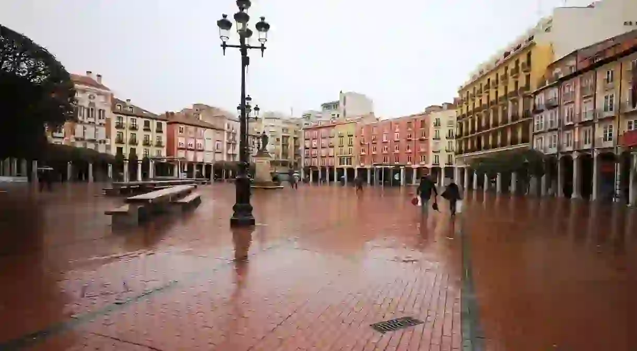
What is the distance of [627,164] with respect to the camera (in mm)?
32500

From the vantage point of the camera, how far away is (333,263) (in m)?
7.99

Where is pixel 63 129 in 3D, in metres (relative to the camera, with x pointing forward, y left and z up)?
(59.53, 31.66, 5.65)

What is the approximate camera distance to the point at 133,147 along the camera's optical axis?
232ft

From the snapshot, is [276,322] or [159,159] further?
[159,159]

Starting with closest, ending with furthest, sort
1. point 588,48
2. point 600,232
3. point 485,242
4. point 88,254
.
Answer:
point 88,254 → point 485,242 → point 600,232 → point 588,48

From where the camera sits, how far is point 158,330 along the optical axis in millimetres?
4547

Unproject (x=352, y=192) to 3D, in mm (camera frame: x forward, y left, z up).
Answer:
(40281, -2879, -1450)

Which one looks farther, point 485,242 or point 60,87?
point 60,87

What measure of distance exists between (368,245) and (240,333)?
5.94 m

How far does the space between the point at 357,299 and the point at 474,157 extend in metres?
56.1

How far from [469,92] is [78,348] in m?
63.2

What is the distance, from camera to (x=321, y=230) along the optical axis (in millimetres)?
12594

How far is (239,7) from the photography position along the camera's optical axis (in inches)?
453

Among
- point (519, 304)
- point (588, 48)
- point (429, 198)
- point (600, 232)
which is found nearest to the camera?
point (519, 304)

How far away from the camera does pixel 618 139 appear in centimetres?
3162

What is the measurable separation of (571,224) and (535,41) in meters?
34.7

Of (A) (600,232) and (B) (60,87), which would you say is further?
(B) (60,87)

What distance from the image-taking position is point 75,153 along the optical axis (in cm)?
5322

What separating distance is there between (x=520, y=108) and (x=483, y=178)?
15291 millimetres

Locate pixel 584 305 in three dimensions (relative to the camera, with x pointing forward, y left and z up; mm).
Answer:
(5809, -3223, -1572)

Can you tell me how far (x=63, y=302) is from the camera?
5383 millimetres

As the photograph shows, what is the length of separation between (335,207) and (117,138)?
5587 centimetres
